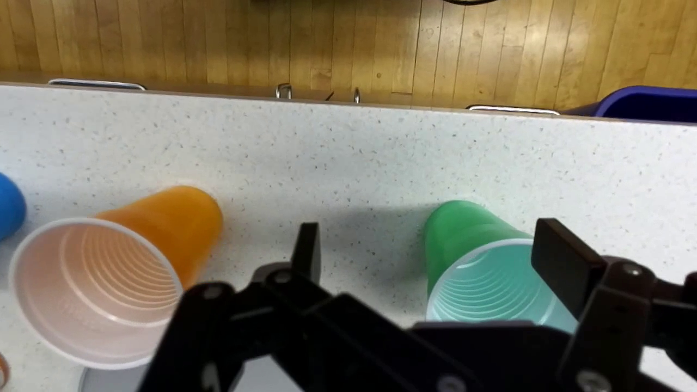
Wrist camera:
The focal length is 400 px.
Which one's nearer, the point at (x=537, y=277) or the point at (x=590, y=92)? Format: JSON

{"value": "point at (x=537, y=277)"}

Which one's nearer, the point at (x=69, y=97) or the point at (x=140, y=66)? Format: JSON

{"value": "point at (x=69, y=97)"}

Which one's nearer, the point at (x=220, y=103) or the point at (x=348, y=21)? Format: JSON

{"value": "point at (x=220, y=103)"}

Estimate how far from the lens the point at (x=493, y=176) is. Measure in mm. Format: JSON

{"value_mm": 313}

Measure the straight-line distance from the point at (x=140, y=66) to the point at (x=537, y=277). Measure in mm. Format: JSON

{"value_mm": 1190}

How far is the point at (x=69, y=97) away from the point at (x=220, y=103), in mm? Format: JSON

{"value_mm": 113}

